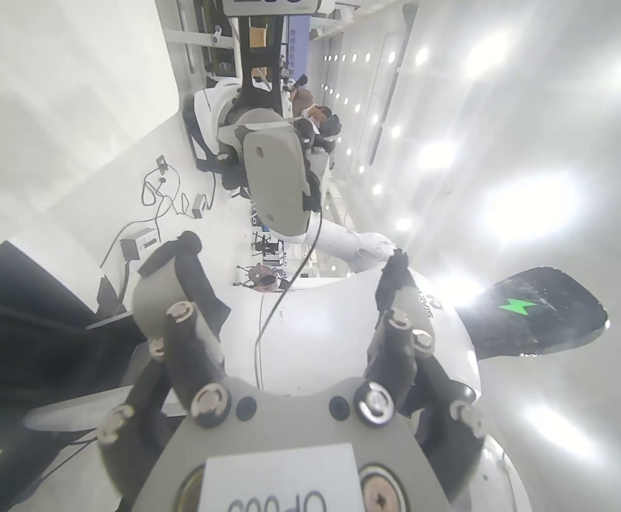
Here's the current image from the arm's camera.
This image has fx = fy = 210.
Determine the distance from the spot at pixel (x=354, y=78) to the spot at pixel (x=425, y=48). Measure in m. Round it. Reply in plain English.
My estimate is 2.1 m.
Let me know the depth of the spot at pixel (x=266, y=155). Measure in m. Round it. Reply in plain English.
0.1 m from the camera.
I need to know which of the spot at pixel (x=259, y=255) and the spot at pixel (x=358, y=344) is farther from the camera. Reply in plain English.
The spot at pixel (x=259, y=255) is the farther one.
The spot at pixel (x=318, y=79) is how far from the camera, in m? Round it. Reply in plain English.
About 6.2 m from the camera.
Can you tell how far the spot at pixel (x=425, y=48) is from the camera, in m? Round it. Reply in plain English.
About 4.2 m from the camera.
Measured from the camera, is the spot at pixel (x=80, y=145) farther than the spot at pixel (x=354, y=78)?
no
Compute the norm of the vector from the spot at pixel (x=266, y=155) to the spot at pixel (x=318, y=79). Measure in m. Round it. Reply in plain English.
The distance is about 7.8 m.
